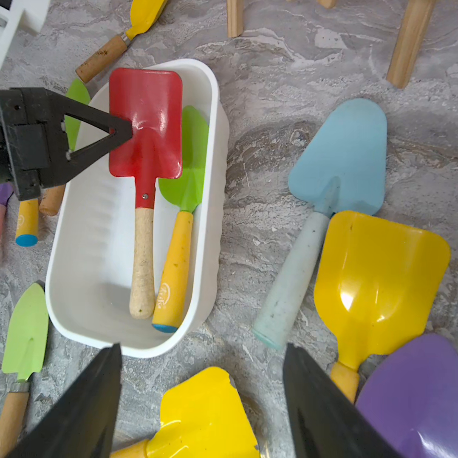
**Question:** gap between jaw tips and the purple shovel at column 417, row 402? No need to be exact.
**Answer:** Around 0.17 metres.

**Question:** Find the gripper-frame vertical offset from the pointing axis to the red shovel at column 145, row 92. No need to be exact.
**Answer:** Up 0.05 metres.

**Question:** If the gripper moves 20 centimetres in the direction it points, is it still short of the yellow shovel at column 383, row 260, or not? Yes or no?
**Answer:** No.

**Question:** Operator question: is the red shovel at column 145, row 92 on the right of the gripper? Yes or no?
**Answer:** No.

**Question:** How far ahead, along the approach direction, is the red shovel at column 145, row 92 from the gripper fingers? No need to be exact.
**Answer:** Around 0.20 metres.

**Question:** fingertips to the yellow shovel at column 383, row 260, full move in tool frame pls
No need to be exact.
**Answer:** Right 0.13 metres; down 0.04 metres; forward 0.10 metres.

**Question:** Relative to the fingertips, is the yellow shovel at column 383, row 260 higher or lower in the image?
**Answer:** Higher.

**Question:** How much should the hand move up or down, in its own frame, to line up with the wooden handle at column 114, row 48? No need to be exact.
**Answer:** Up 0.09 metres.

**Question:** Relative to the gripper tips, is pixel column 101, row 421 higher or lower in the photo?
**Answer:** Lower.

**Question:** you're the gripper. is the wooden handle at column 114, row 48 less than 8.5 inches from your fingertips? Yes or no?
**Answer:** No.

